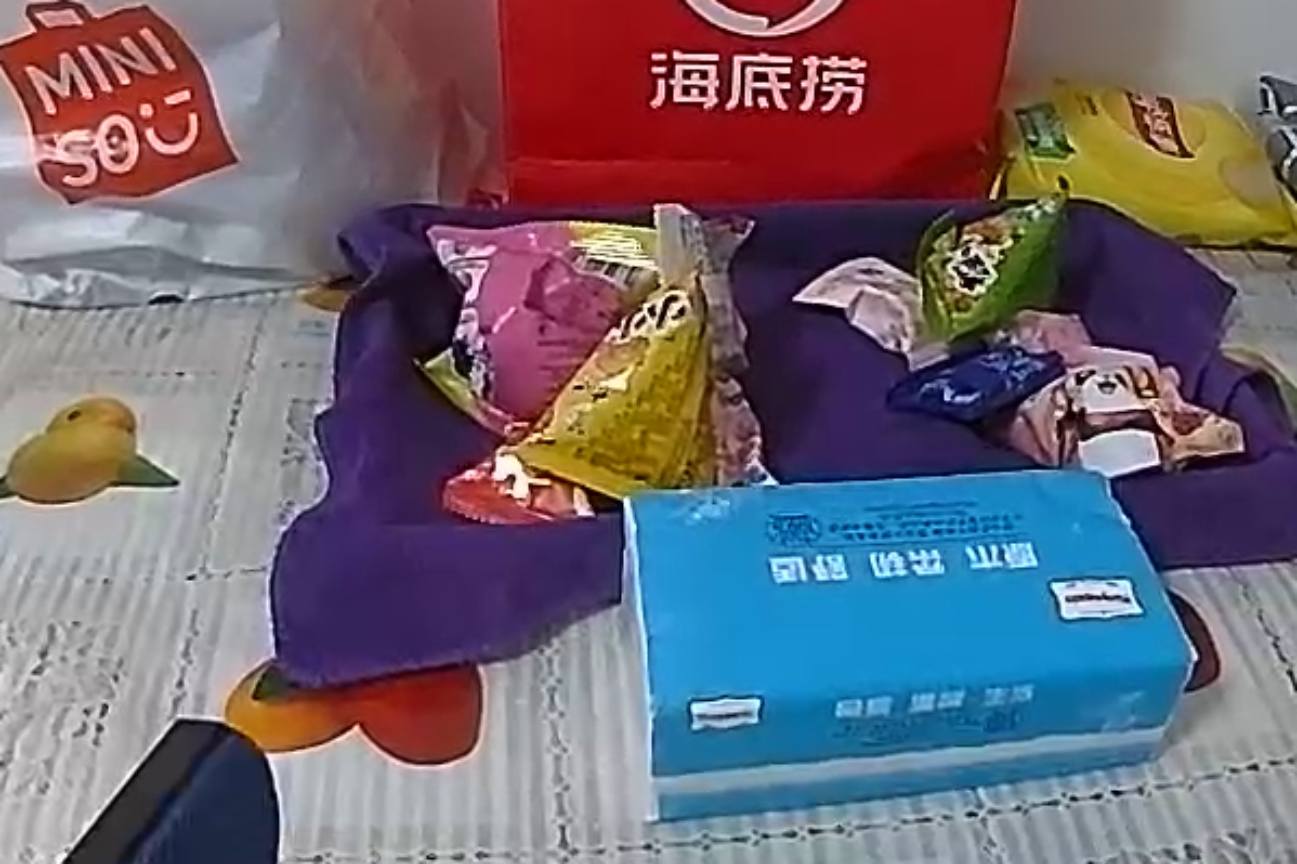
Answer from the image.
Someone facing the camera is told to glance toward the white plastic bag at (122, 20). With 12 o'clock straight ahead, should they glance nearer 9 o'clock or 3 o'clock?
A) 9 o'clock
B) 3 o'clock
B) 3 o'clock
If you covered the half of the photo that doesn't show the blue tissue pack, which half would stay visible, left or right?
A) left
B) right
B) right
